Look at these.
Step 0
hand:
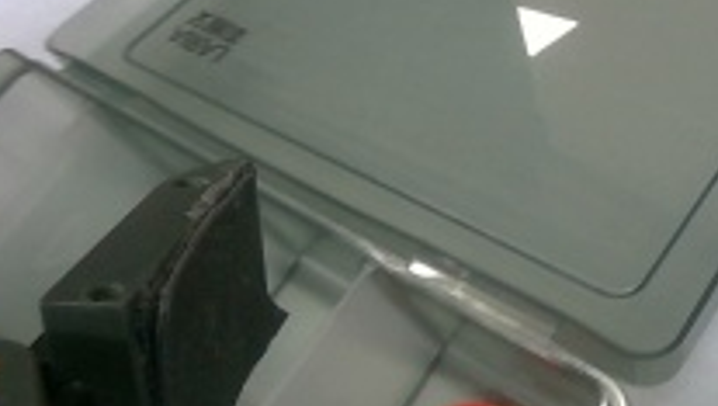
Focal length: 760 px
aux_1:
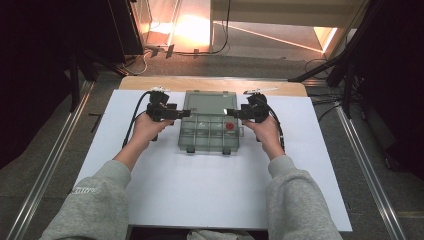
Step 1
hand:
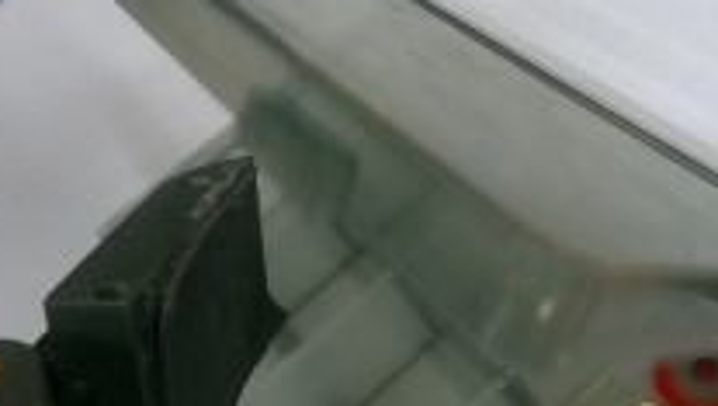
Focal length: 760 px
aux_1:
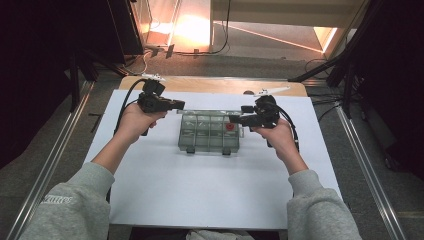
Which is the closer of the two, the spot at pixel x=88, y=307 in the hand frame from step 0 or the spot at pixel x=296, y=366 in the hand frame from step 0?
the spot at pixel x=88, y=307 in the hand frame from step 0
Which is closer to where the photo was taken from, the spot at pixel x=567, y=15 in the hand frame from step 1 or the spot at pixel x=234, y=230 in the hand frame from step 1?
the spot at pixel x=234, y=230 in the hand frame from step 1
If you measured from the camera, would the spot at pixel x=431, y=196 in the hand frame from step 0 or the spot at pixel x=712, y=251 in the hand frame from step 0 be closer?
the spot at pixel x=712, y=251 in the hand frame from step 0
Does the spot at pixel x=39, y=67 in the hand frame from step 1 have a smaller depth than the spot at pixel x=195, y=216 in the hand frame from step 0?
no
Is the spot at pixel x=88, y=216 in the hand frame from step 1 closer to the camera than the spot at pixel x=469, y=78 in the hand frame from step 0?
no
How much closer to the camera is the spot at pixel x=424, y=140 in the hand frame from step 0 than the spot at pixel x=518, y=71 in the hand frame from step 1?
0.100 m
